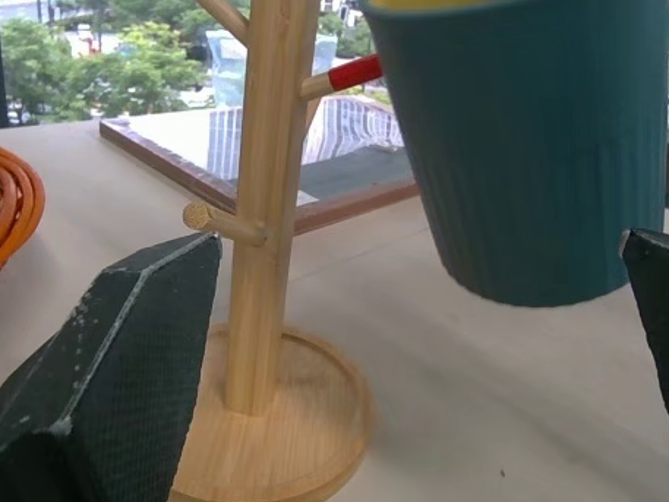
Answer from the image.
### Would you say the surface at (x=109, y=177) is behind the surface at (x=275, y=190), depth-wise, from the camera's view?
Yes

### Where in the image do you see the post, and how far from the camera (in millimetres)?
(x=277, y=154), 212 mm

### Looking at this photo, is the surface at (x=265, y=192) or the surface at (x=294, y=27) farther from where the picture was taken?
surface at (x=265, y=192)

